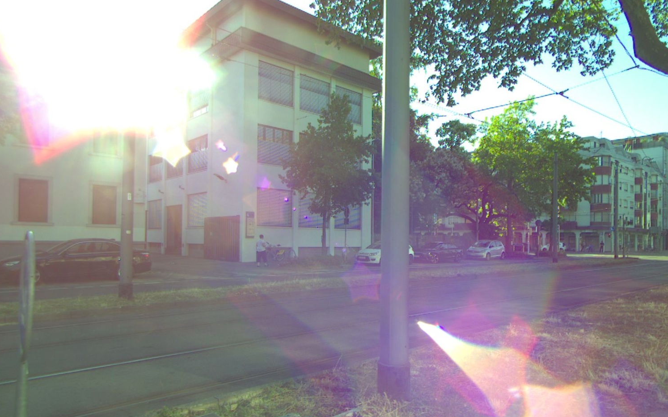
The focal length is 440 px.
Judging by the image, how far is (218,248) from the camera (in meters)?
27.1

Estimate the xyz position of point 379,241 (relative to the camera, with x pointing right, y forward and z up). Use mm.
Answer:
(374, 3631, -261)

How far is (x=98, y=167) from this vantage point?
2063cm

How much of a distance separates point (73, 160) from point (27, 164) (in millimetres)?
1762

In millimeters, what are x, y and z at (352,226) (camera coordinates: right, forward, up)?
(1314, 32146, -1249)

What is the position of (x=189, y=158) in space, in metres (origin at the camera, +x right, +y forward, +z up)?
(-10.38, 31.63, 3.43)

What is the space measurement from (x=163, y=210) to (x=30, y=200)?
1545 cm

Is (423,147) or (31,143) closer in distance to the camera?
(31,143)

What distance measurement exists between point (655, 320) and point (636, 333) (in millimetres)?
976

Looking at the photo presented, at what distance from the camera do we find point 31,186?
18778 millimetres

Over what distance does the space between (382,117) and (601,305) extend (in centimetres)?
712

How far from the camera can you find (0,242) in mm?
17979

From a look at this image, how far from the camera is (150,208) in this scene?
36.2 metres

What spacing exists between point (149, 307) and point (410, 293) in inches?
252

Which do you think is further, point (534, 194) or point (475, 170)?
point (534, 194)

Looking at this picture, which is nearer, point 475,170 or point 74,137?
point 74,137

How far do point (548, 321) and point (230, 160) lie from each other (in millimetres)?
22414

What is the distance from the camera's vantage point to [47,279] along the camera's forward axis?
14.7m

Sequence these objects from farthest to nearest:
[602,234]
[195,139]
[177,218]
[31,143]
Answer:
[602,234] → [177,218] → [195,139] → [31,143]

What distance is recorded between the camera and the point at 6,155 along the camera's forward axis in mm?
18271

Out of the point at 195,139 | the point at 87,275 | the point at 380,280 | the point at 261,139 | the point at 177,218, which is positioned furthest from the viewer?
the point at 177,218

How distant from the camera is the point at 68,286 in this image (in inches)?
480

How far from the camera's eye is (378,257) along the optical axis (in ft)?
12.0
